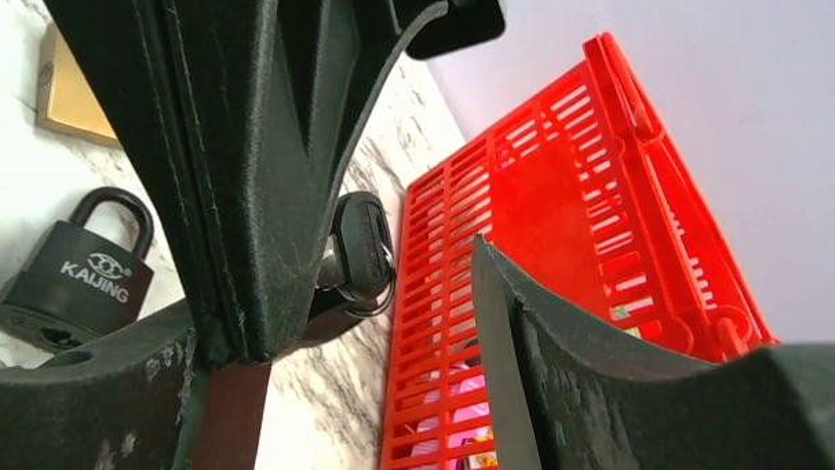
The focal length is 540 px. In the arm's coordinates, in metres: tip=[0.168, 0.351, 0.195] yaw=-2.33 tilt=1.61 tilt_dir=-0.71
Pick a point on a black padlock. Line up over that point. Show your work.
Black padlock: pixel (80, 290)
Going straight down, the gripper lands at: (375, 257)
Gap right in the picture ≈ -0.024 m
Gap up in the picture ≈ 0.041 m (as if seen from straight overhead; perspective puts the point's pixel below the landing spot)
Picture right, in the arm's axes = (cos(yaw), sin(yaw)) = (cos(-2.33), sin(-2.33)) = (-0.688, -0.725)
Picture up, in the arm's axes = (-sin(yaw), cos(yaw)) = (0.725, -0.688)
Move = gap right · picture right + gap up · picture up = -0.024 · (-0.688, -0.725) + 0.041 · (0.725, -0.688) = (0.046, -0.011) m
New position = tip + move = (0.168, 0.351) + (0.046, -0.011) = (0.214, 0.340) m
Distance to move = √(0.046² + (-0.011)²) = 0.047 m
Lined up before the move (within 0.02 m)? 0.047 ≥ 0.02, so no
